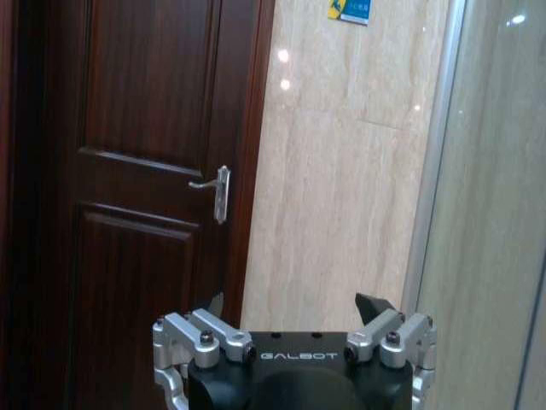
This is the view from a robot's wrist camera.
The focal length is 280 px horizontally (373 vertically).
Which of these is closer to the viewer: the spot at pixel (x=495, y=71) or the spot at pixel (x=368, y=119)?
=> spot at pixel (x=495, y=71)
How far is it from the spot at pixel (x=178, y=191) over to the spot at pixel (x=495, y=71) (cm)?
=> 96.1
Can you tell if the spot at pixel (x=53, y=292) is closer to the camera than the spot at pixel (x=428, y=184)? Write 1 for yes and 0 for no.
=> 0
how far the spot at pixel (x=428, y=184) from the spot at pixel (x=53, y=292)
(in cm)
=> 132.4
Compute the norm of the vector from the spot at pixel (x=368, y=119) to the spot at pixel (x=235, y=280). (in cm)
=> 55.9
